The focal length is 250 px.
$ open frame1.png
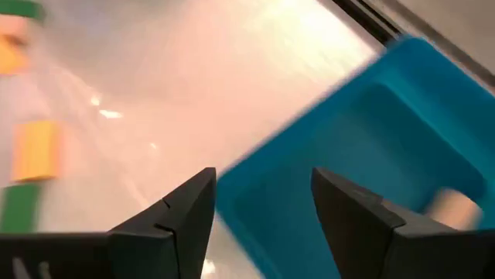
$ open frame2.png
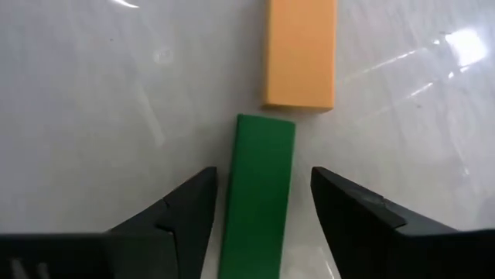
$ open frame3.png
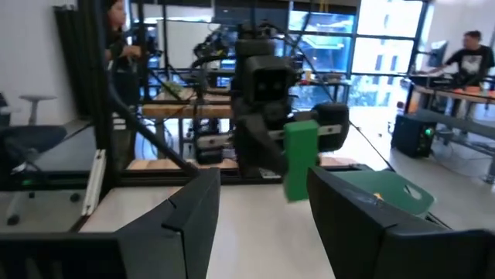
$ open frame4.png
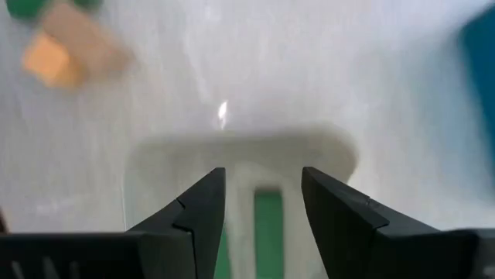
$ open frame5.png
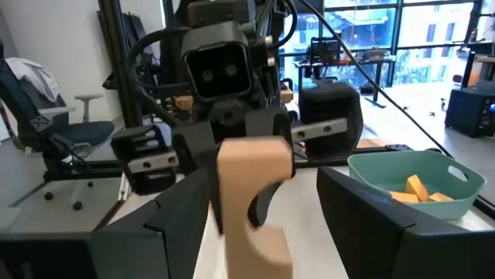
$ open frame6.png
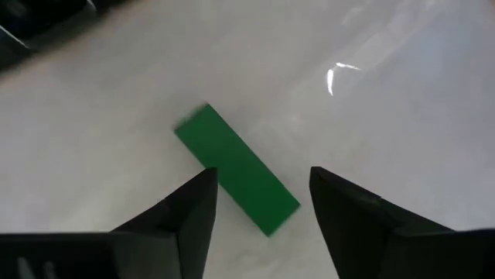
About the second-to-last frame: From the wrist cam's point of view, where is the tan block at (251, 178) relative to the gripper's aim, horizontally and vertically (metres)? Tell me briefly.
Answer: 0.008 m left and 0.001 m up, roughly.
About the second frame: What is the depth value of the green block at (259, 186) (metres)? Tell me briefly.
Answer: I'd estimate 0.089 m.
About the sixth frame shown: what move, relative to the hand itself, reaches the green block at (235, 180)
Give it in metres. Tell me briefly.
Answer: 0.016 m left, 0.009 m down and 0.015 m forward from the fingertips.
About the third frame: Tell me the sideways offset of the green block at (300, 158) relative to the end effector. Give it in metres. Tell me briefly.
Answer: About 0.036 m right.
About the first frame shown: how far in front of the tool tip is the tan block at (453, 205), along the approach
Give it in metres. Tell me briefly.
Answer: Around 0.093 m forward.
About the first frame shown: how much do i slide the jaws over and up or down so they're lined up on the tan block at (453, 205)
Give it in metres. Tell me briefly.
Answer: Approximately 0.177 m right and 0.081 m down.
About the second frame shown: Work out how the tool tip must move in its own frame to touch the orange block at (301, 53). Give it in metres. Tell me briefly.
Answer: 0.011 m right, 0.052 m up and 0.007 m forward, gripper frame.
